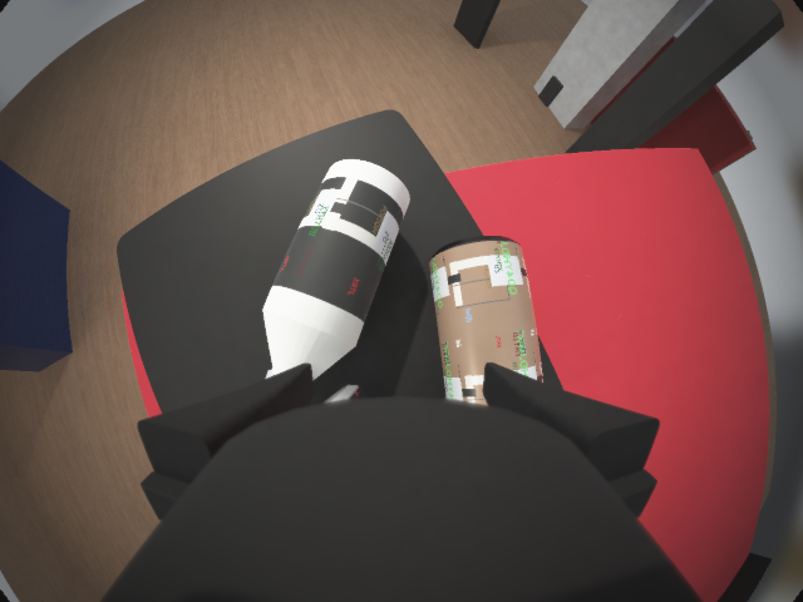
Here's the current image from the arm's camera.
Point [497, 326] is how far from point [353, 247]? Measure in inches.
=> approx. 4 inches
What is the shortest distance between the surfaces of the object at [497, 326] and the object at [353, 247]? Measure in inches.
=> approx. 1 inch
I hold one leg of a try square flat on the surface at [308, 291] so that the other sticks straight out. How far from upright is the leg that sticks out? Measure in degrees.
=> approx. 5 deg
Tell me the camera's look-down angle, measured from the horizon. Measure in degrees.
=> approx. 76 deg
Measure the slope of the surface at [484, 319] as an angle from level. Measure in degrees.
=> approx. 26 deg
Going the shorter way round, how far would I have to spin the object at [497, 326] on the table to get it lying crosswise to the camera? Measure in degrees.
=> approx. 83 deg
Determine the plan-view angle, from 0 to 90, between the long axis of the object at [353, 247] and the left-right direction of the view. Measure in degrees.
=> approx. 71 deg
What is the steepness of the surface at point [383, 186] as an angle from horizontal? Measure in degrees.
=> approx. 24 deg
